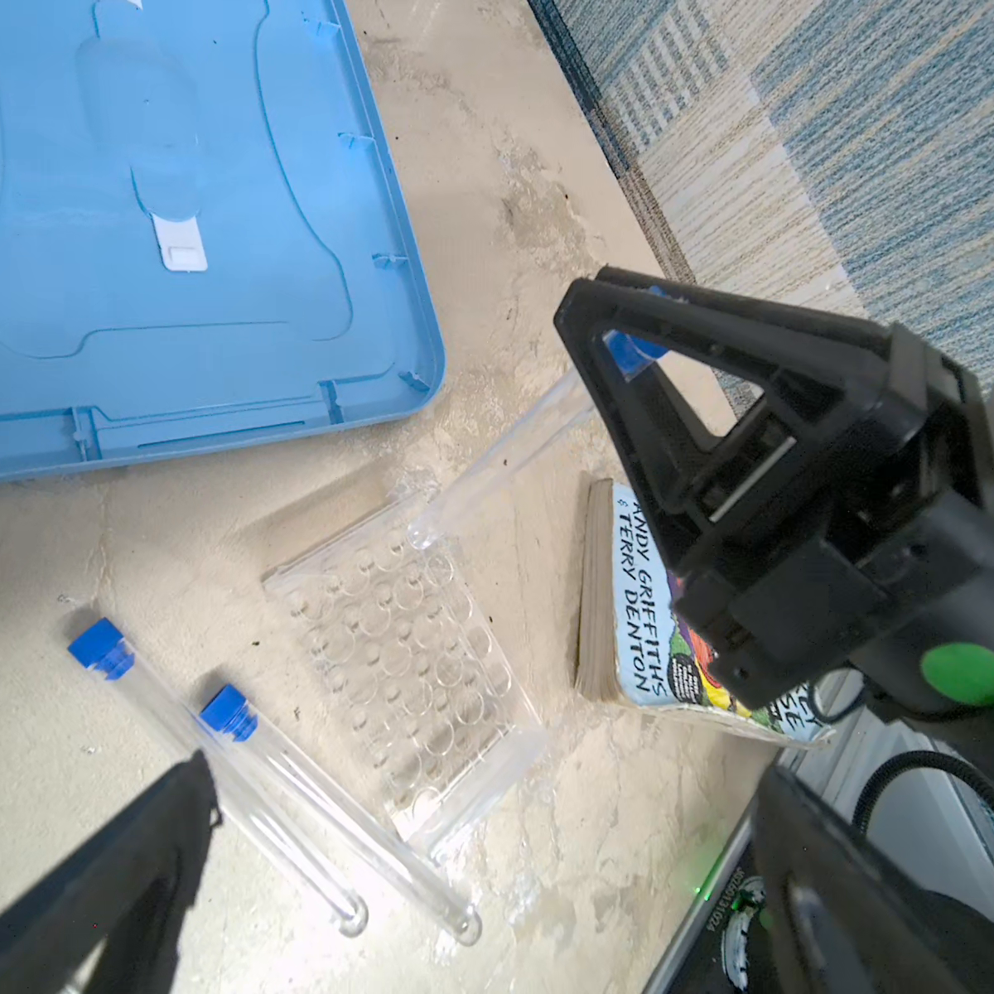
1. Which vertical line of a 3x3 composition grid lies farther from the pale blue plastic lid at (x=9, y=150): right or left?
right
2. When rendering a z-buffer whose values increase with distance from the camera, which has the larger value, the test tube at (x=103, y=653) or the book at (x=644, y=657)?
the book
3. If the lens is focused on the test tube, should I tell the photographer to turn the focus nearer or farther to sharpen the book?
farther
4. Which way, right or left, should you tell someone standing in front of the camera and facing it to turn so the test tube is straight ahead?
right
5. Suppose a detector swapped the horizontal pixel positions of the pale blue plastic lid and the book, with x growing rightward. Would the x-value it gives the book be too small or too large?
too small
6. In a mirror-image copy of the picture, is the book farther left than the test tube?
yes
